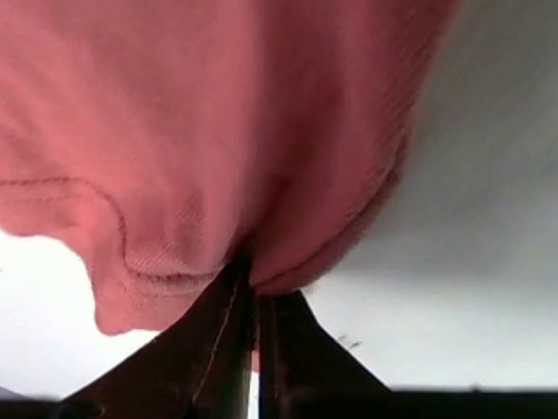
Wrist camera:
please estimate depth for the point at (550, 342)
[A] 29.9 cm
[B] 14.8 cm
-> B
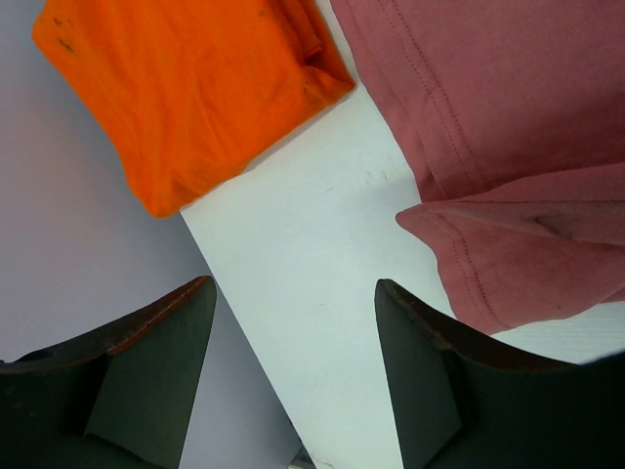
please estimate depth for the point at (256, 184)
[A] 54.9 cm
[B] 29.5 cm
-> B
